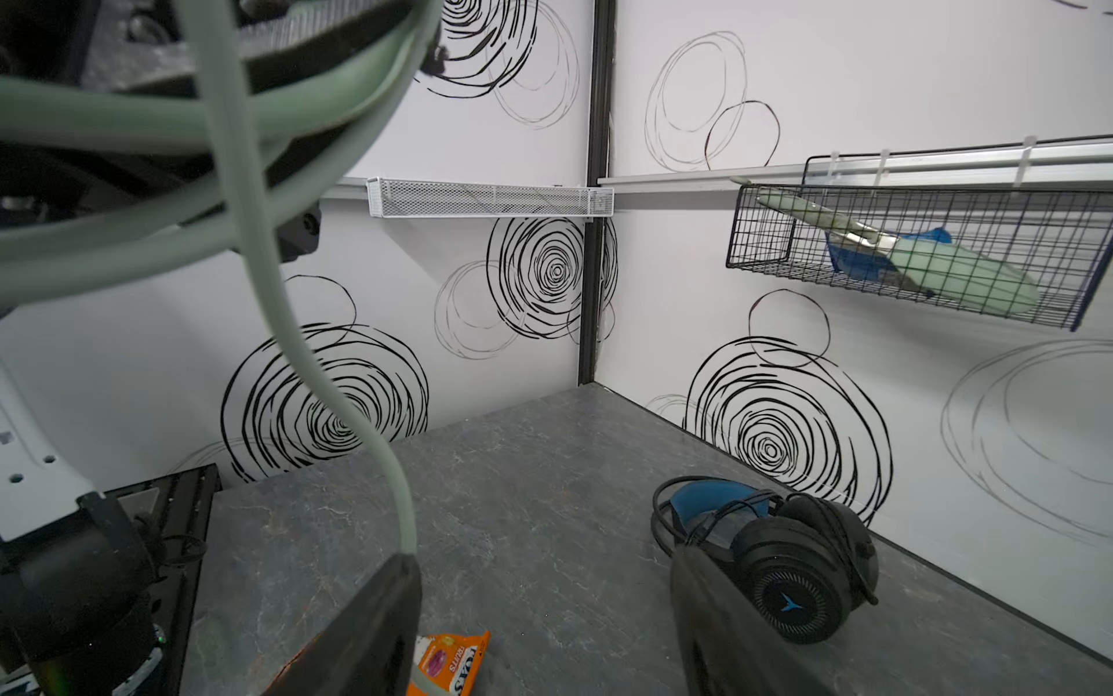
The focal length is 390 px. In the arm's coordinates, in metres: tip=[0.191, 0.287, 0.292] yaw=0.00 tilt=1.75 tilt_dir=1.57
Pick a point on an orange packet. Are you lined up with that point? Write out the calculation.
Orange packet: pixel (446, 656)
Spot straight below the gripper: below the picture
Offset right in the picture ≈ -0.070 m
Offset up in the picture ≈ 0.159 m
Picture right, in the arm's axes = (cos(yaw), sin(yaw)) = (cos(0.00), sin(0.00)) = (1.000, 0.000)
Picture up, in the arm's axes = (-sin(yaw), cos(yaw)) = (0.000, 1.000)
Move = offset right × picture right + offset up × picture up = -0.070 × (1.000, 0.000) + 0.159 × (0.000, 1.000) = (-0.070, 0.159) m
New position = tip + move = (0.191, 0.287) + (-0.070, 0.159) = (0.121, 0.446) m
Distance to move = √((-0.070)² + 0.159²) = 0.174 m
Lined up (within 0.02 m)? 0.174 ≥ 0.02, so no
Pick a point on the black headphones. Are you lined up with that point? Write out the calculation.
Black headphones: pixel (797, 559)
Spot straight below the gripper: below the picture
Offset right in the picture ≈ 0.235 m
Offset up in the picture ≈ 0.202 m
Picture right, in the arm's axes = (cos(yaw), sin(yaw)) = (cos(0.00), sin(0.00)) = (1.000, 0.000)
Picture up, in the arm's axes = (-sin(yaw), cos(yaw)) = (0.000, 1.000)
Move = offset right × picture right + offset up × picture up = 0.235 × (1.000, 0.000) + 0.202 × (0.000, 1.000) = (0.235, 0.202) m
New position = tip + move = (0.191, 0.287) + (0.235, 0.202) = (0.426, 0.489) m
Distance to move = √(0.235² + 0.202²) = 0.310 m
Lined up (within 0.02 m)? 0.310 ≥ 0.02, so no
